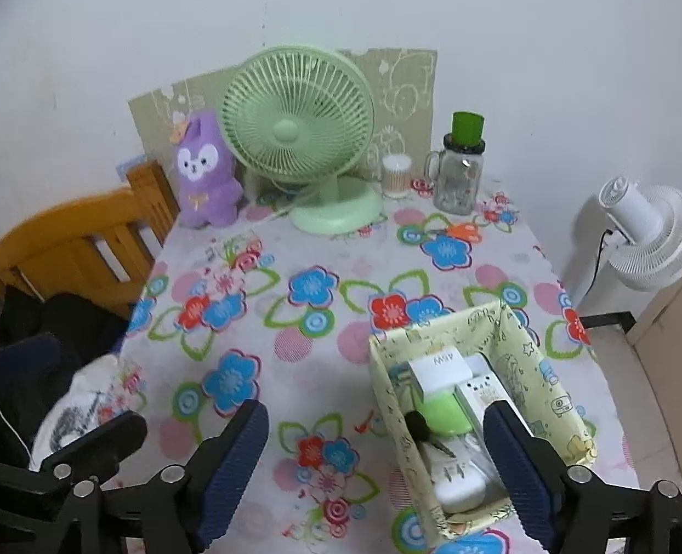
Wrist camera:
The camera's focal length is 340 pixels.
Range to the purple plush toy located at (205, 172), in cm? 57.0
Check which of the green flat case located at (447, 413) and the green lid located at (467, 129) is farther from the camera. green lid
Depth reading at the white floor fan located at (647, 238), in cm? 53.0
Nearer to camera: the small white jar located at (397, 175), or the green desk fan located at (301, 133)? green desk fan
distance from the small white jar located at (397, 175) to the flowered table located at (279, 325), in cm? 35.3
Give me the range from the camera to the pale yellow patterned storage box located at (548, 380). Answer in cm. 25.8
